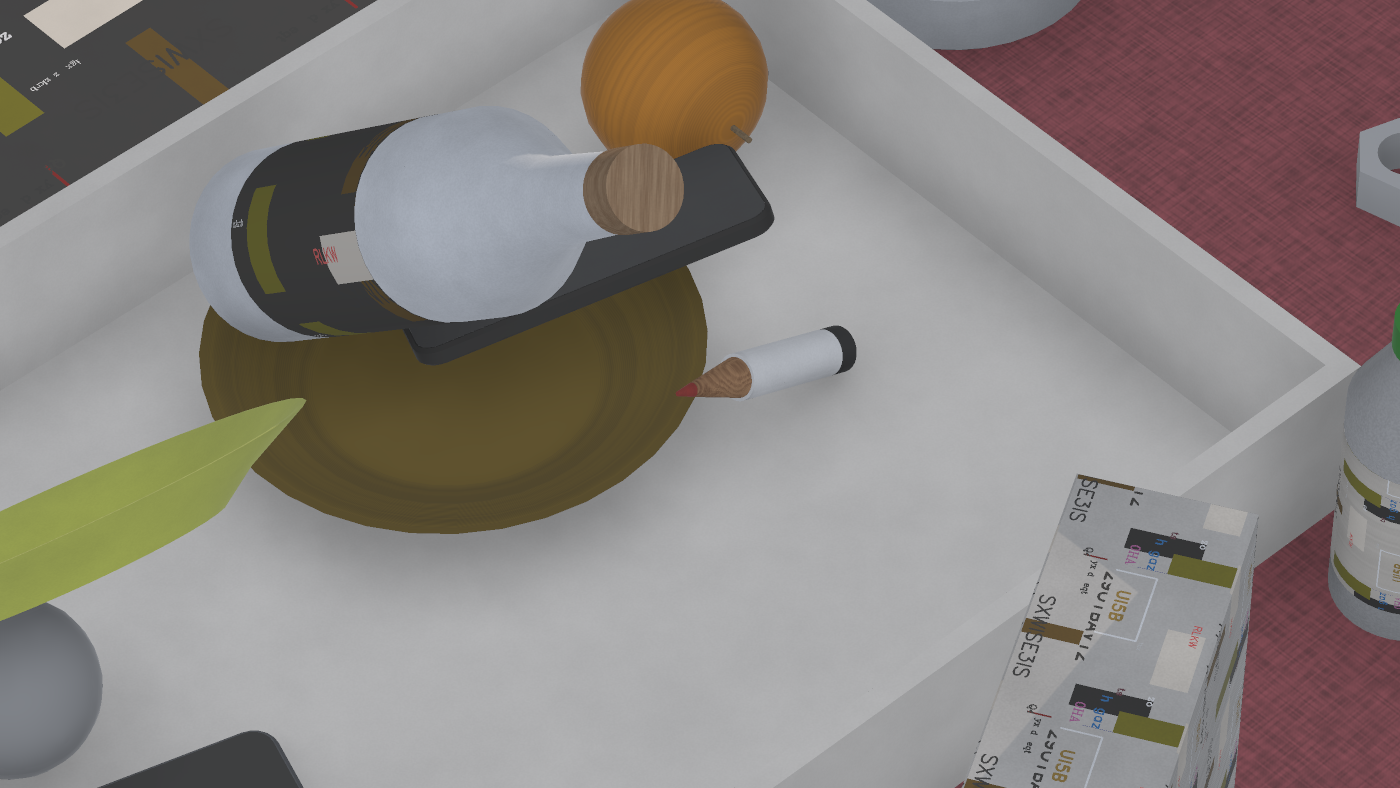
(1) From where this photo was taken, how far away is the marker at (777, 365)? Round it.
Solution: 6 ft
(2) What is the distance between the camera and pixel (692, 369)? Round it.
Solution: 7 ft
(3) does the camera sit more than 3 ft from the bottle at (414, 223)
Write 1 for yes and 0 for no.
Solution: 1
(4) For this image, determine the depth of pixel (580, 78). Round it.
Solution: 7 ft
(5) does the camera sit more than 4 ft from pixel (1015, 164)
Write 1 for yes and 0 for no.
Solution: 1
(6) Find the depth of pixel (323, 19). Round it.
Solution: 10 ft
